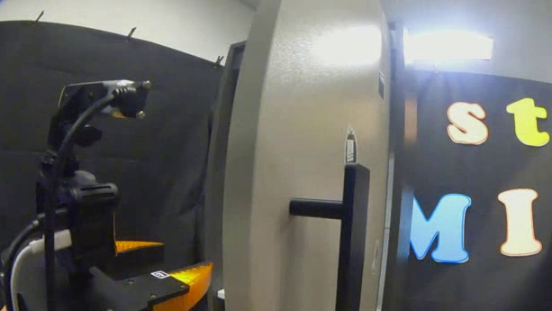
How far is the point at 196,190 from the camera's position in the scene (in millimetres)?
1135

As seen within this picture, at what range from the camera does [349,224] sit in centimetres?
11.0

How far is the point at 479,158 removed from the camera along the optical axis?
929 millimetres

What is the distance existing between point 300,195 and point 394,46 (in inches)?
17.31

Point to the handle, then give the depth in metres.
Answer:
[348, 280], 0.108 metres

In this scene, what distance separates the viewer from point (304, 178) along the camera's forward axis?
0.468 ft

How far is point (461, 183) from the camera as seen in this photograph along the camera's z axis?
35.84 inches

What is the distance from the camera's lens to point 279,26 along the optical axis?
4.75 inches

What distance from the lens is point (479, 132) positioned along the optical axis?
0.99 m

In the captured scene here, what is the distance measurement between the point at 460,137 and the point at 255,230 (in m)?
1.20

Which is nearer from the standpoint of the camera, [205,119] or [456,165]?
[456,165]

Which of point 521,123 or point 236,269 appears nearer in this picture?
point 236,269

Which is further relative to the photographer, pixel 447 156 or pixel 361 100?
pixel 447 156

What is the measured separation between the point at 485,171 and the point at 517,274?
46.3cm

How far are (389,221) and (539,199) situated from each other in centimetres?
83.1

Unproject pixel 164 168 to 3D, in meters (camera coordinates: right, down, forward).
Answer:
(-0.436, 0.036, 1.064)

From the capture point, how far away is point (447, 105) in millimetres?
1147

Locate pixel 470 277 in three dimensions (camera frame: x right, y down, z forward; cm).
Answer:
(63.3, 43.5, 70.3)
